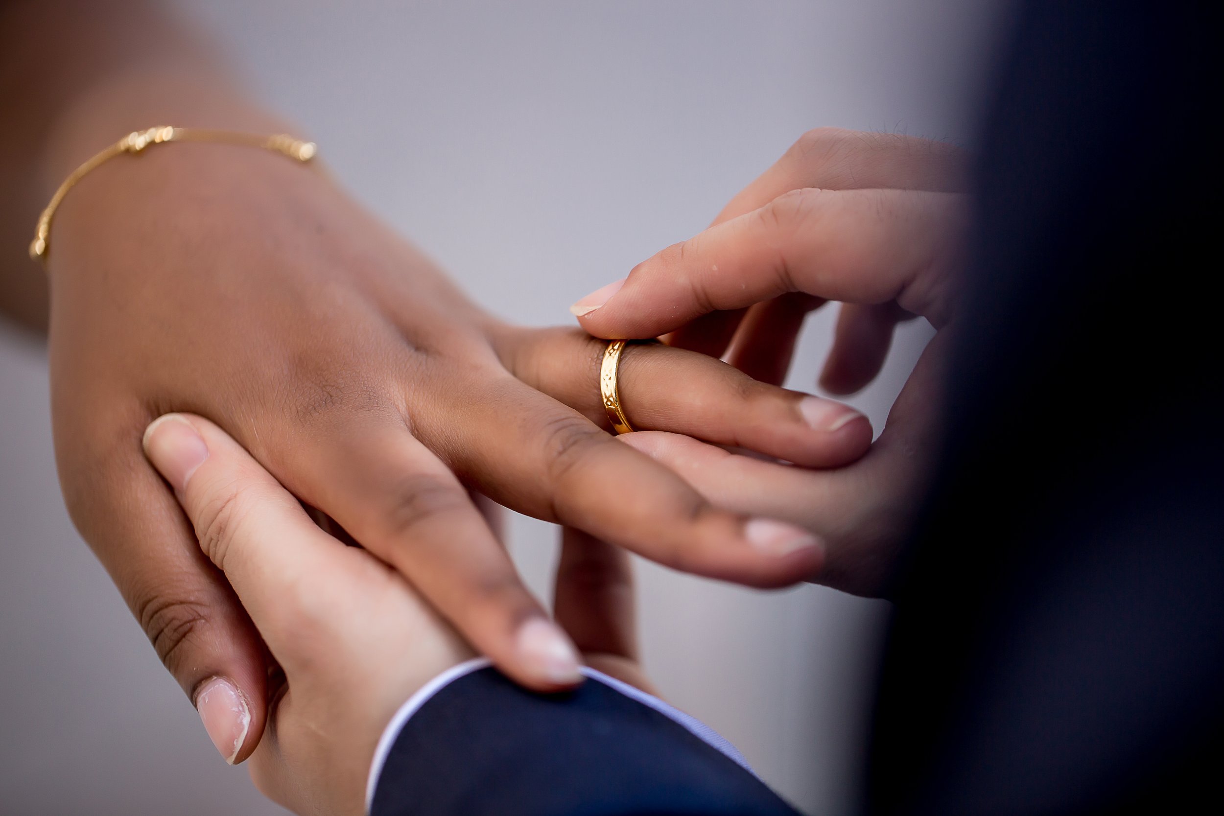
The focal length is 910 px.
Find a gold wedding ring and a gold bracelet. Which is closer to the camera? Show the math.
Gold wedding ring: pixel (612, 387), depth: about 16.8 cm
Gold bracelet: pixel (159, 137), depth: about 20.8 cm
Comparison: 16.8 < 20.8
Closer: gold wedding ring
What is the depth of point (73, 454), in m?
0.173
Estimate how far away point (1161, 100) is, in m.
0.109
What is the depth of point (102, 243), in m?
0.193
